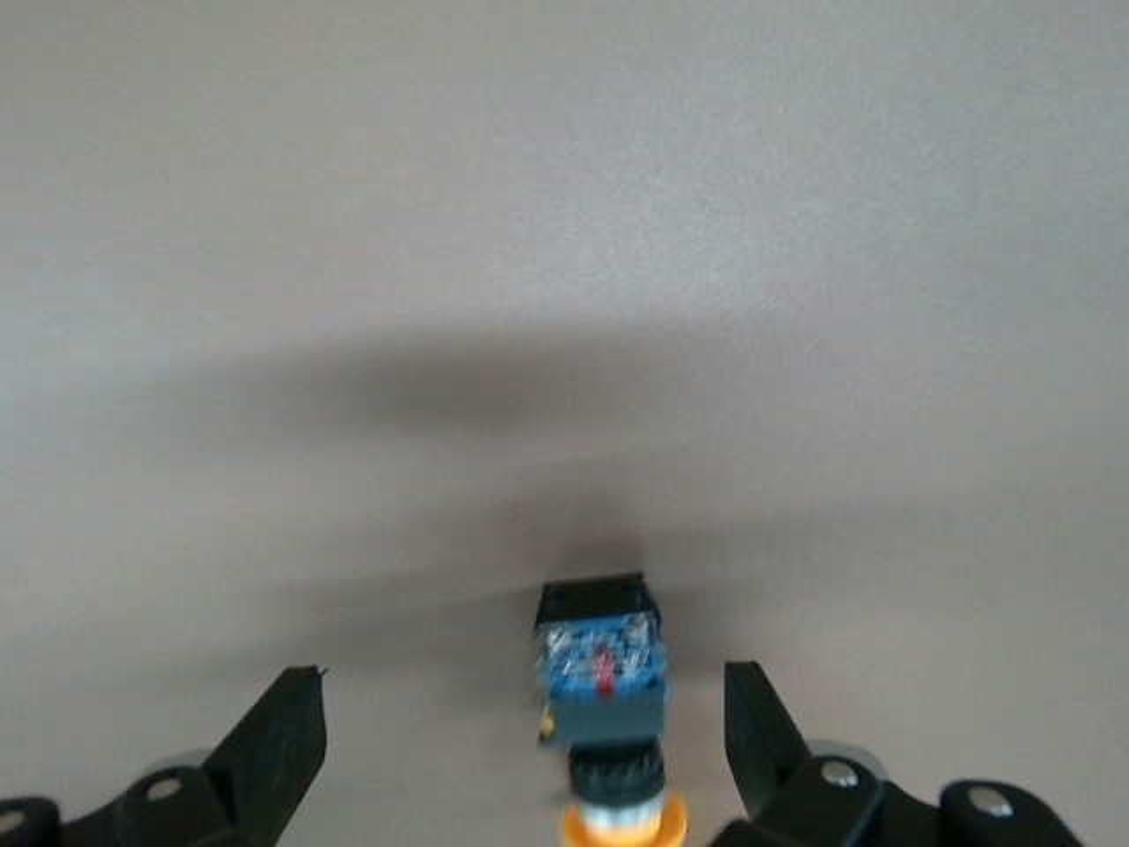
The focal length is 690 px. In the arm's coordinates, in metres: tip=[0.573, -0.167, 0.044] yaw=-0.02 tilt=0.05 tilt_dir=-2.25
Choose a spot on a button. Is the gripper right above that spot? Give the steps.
Button: pixel (605, 680)
Going straight down, the gripper lands at: (533, 615)
Offset right in the image ≈ 0.020 m
Offset up in the image ≈ -0.014 m
Image right, in the arm's axes = (cos(yaw), sin(yaw)) = (cos(-0.02), sin(-0.02)) = (1.000, -0.020)
Image up, in the arm's axes = (-sin(yaw), cos(yaw)) = (0.020, 1.000)
Move = offset right * image right + offset up * image up = 0.020 * (1.000, -0.020) + (-0.014) * (0.020, 1.000) = (0.020, -0.014) m
New position = tip + move = (0.573, -0.167) + (0.020, -0.014) = (0.593, -0.181) m
Length of the move = sqrt(0.020^2 + (-0.014)^2) = 0.024 m
Lined up (within 0.02 m)? 0.024 >= 0.02, so no
